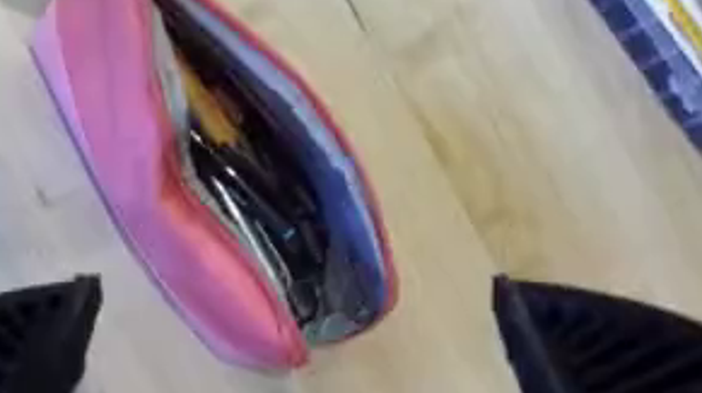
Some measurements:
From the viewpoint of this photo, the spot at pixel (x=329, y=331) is 445 mm away.
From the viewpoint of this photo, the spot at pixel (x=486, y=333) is 517 mm away.
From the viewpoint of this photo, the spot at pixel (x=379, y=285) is 415 mm away.
